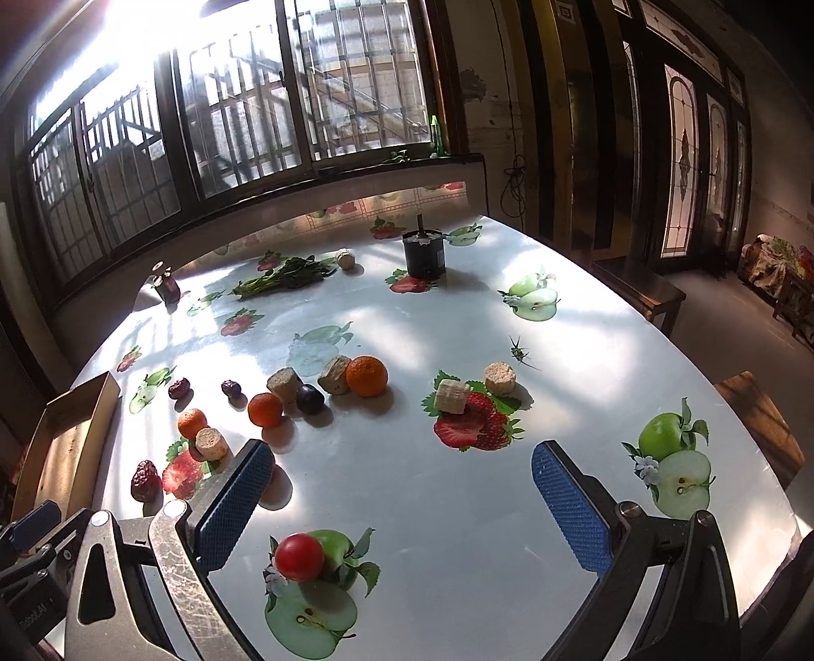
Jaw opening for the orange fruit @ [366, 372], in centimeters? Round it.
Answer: 4 cm
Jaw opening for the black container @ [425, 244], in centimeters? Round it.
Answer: 5 cm
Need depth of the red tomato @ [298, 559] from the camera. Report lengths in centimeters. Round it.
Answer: 14 cm
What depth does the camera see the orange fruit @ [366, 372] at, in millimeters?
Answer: 259 mm
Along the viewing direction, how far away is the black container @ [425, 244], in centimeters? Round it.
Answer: 41 cm
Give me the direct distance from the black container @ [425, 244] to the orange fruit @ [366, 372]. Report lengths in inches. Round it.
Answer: 9 in
